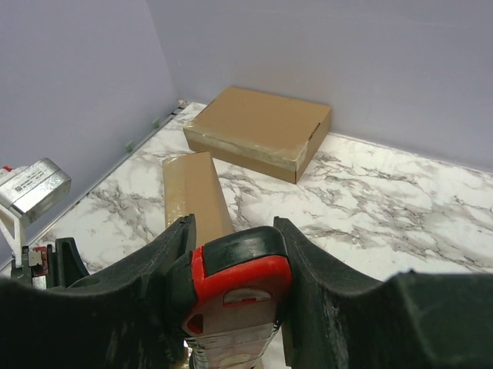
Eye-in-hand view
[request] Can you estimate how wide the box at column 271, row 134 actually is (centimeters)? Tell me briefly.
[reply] Measured across, the box at column 271, row 134 comes to 26.5 cm.
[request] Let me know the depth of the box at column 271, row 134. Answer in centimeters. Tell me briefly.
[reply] The camera is separated from the box at column 271, row 134 by 58.9 cm.
